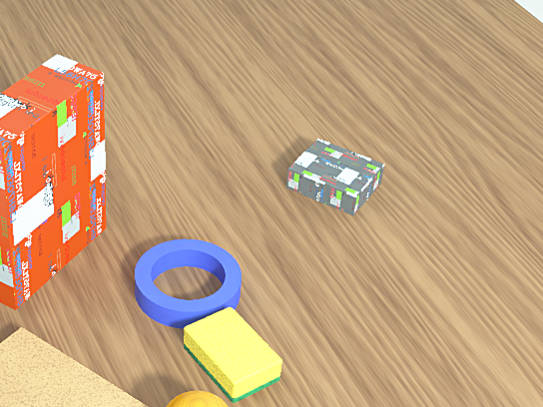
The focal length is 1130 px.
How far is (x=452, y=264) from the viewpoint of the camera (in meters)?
1.22

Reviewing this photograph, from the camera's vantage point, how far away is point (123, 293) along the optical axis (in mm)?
1146

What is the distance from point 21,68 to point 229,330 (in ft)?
1.84

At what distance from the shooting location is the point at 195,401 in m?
0.96

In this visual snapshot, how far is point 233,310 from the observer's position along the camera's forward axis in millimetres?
1098

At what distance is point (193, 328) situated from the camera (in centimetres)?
107.5

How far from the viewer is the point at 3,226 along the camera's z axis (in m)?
1.05

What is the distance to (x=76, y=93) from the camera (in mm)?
1065

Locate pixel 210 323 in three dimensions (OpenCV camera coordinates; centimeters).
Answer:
(-5.9, 11.6, 108.2)

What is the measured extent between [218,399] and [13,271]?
0.26 metres

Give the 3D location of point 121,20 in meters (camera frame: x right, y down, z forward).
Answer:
(-0.210, -0.257, 1.570)

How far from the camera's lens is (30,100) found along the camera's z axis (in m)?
1.05

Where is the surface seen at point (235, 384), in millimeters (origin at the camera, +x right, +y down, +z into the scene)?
(-33, 166, 1028)

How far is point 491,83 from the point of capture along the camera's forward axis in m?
1.52
